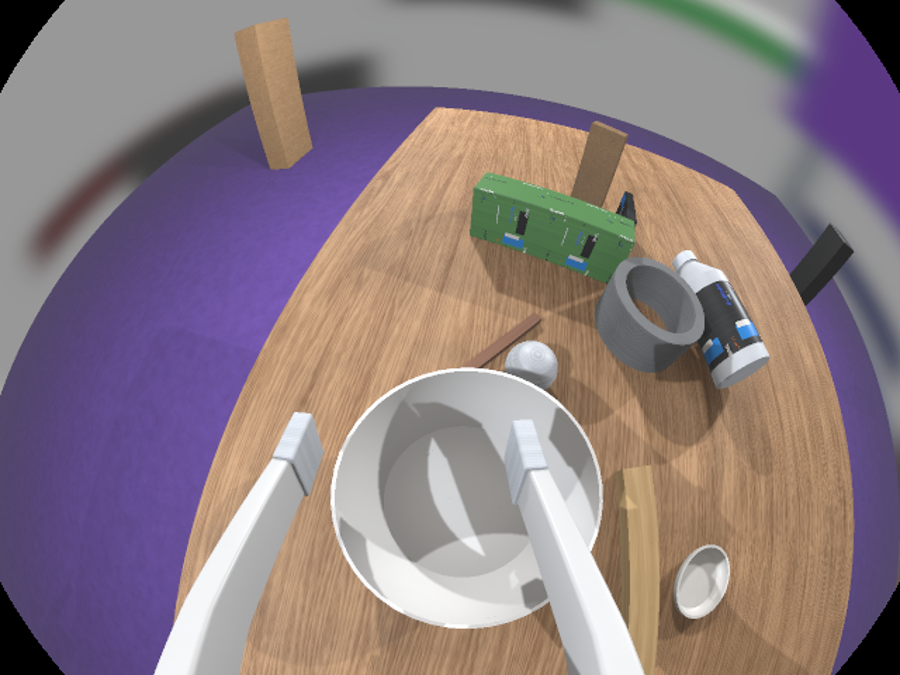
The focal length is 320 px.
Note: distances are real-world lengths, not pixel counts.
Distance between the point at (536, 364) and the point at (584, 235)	147 millimetres
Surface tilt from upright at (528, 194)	89°
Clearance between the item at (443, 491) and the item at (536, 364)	23 millimetres
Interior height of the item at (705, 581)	9 millimetres
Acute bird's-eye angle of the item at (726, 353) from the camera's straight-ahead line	7°
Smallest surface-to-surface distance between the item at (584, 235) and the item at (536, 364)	119 millimetres
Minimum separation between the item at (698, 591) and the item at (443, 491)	116 millimetres
